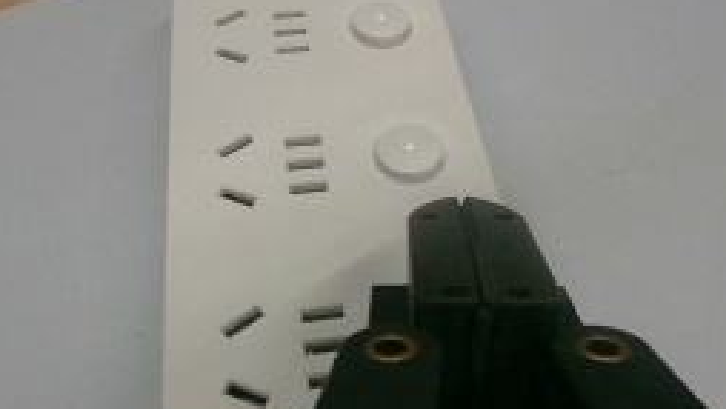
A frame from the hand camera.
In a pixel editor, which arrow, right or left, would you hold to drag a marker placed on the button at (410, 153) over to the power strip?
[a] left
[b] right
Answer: [a]
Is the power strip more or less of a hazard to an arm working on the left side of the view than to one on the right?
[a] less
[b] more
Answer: [b]
